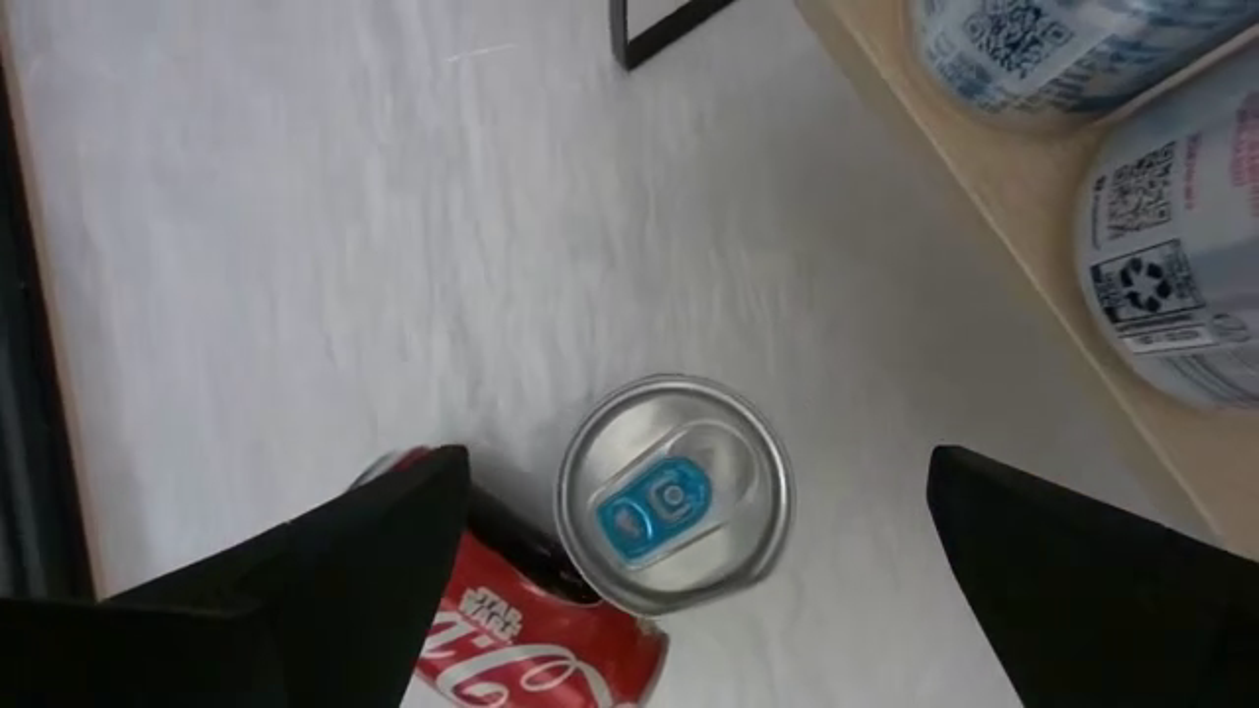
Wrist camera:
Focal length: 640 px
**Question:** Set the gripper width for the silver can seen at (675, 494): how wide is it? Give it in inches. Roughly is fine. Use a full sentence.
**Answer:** The silver can seen at (675, 494) has a width of 2 in.

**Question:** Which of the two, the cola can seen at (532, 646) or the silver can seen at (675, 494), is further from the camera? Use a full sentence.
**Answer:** Between the cola can seen at (532, 646) and the silver can seen at (675, 494), the more distant from the lens is the cola can.

